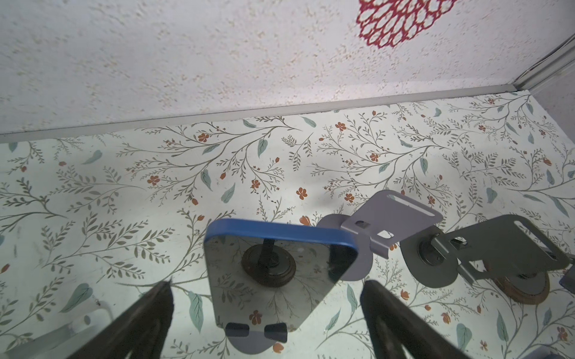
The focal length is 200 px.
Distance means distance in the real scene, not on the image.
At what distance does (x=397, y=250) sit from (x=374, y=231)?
0.300 ft

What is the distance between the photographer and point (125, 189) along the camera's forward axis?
0.270 metres

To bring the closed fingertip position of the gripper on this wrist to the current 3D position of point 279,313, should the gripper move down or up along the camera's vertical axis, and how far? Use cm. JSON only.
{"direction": "down", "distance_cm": 4.4}

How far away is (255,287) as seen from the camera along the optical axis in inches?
4.62

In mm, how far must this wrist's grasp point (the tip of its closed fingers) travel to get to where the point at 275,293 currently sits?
33

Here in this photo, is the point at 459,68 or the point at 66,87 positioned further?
the point at 459,68

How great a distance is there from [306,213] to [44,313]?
1.007 ft

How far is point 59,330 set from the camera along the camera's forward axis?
0.675 ft

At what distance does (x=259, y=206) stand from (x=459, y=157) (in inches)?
13.80

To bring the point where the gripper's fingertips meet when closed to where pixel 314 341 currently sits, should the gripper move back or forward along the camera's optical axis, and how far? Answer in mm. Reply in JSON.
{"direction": "forward", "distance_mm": 127}

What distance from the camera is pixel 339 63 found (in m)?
0.323

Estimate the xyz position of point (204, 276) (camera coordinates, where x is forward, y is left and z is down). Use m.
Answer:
(0.238, 0.081, 0.109)

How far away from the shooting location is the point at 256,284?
11.5 cm

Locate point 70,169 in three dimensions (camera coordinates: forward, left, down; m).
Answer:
(0.273, 0.276, -0.010)

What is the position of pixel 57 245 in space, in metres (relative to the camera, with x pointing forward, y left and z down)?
(0.236, 0.255, 0.075)

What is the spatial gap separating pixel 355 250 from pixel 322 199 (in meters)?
0.204

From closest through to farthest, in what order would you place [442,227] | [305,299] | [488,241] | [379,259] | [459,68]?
[305,299] < [488,241] < [379,259] < [442,227] < [459,68]

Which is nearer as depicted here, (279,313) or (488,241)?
(279,313)

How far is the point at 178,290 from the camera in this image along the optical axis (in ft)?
0.754

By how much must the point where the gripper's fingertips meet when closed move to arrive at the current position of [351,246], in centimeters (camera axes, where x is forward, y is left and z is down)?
(-0.9, -3.3, -2.2)

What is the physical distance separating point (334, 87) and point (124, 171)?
0.356m

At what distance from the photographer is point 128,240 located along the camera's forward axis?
9.66 inches

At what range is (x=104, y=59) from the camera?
23.7 cm

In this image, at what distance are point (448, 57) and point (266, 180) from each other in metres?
0.407

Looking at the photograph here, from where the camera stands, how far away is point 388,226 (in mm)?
200

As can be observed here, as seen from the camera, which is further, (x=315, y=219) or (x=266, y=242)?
(x=315, y=219)

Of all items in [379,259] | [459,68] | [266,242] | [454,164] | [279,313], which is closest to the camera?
[266,242]
